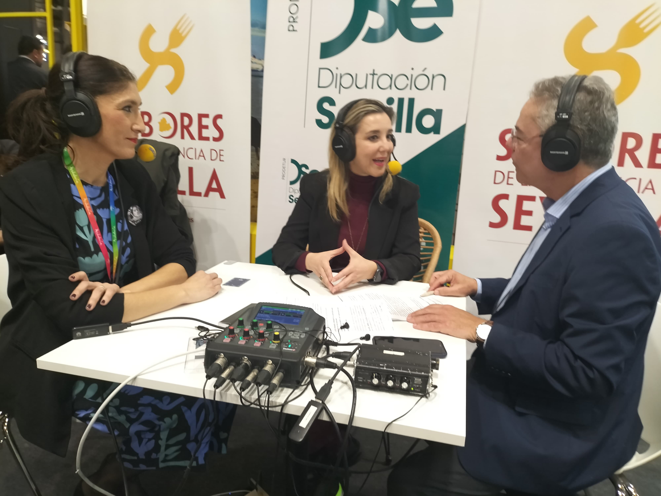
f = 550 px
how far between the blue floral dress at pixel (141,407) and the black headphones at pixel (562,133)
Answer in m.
1.09 m
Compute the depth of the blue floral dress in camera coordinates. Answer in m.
1.27 m
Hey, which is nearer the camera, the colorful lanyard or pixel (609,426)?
Pixel (609,426)
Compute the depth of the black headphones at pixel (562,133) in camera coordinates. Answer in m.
1.09 m
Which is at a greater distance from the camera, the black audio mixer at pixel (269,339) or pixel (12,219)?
Pixel (12,219)
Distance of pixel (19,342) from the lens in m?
1.22 m
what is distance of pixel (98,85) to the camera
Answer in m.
1.32 m
